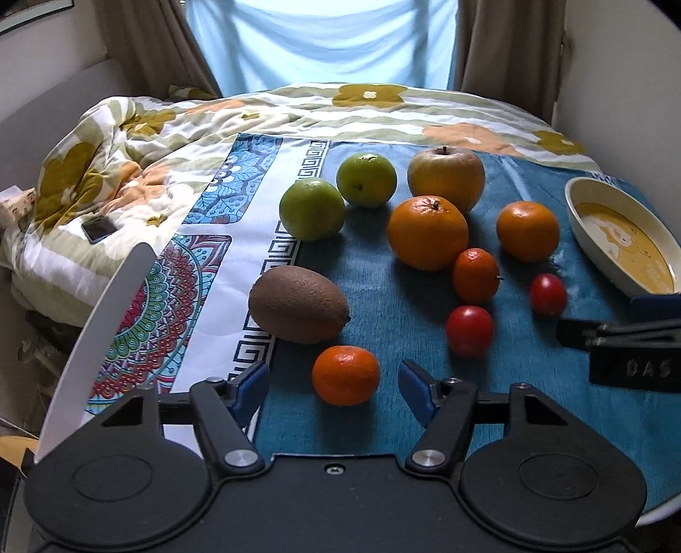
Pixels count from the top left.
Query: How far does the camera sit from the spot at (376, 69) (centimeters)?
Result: 129.6 cm.
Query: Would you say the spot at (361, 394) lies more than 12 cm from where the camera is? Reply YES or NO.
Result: YES.
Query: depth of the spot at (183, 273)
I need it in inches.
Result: 9.9 in.
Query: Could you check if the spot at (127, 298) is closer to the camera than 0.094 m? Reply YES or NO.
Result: NO.
